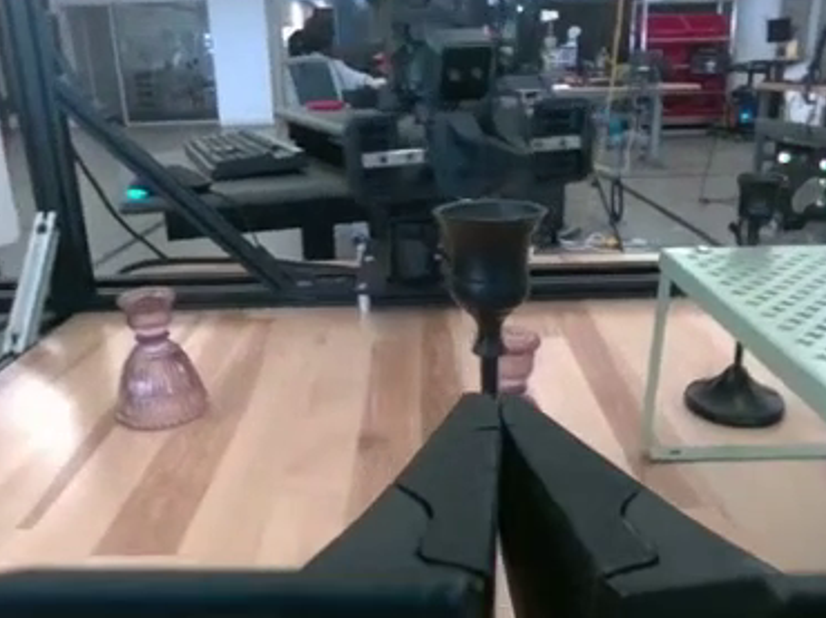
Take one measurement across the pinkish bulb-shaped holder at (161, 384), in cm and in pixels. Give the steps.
Physical size ≈ 9.9 cm
Edges: (161, 288), (161, 427)
Apparent size = 427 − 288 = 139 px
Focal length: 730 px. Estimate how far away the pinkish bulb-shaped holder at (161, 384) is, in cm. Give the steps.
Depth = focal length × physical size / apparent size = 730 × 9.9 / 139 = 52.0 cm
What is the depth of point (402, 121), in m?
0.559
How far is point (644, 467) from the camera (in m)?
0.453
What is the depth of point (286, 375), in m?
0.599
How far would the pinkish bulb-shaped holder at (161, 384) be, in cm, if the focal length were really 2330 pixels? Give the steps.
Depth = focal length × physical size / apparent size = 2330 × 9.9 / 139 = 165.9 cm
